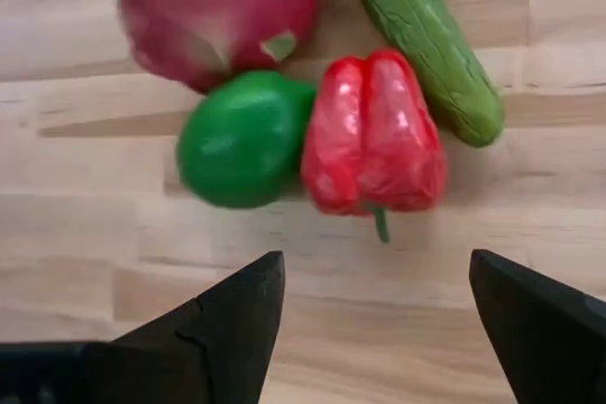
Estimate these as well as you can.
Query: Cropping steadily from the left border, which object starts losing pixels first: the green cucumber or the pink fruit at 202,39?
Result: The pink fruit
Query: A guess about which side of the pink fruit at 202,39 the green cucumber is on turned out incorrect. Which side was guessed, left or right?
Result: Left
